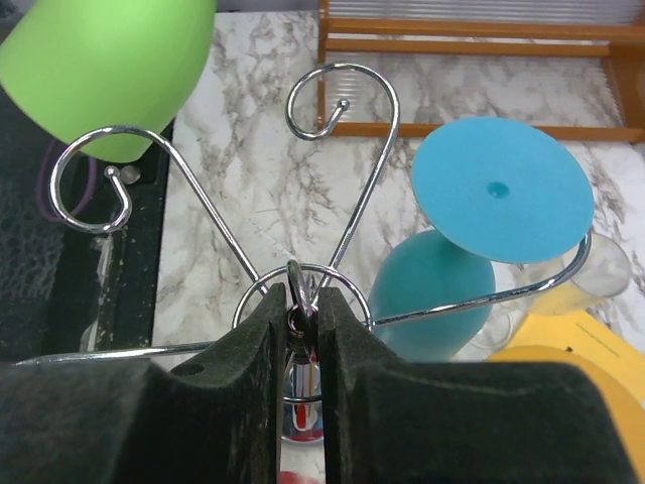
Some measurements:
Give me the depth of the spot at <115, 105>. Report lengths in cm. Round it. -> 19
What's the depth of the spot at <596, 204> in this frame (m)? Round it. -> 0.56
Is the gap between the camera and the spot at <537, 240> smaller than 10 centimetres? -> No.
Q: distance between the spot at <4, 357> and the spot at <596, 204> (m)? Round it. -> 0.79
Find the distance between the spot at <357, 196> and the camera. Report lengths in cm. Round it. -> 55
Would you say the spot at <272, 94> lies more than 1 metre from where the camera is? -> No.
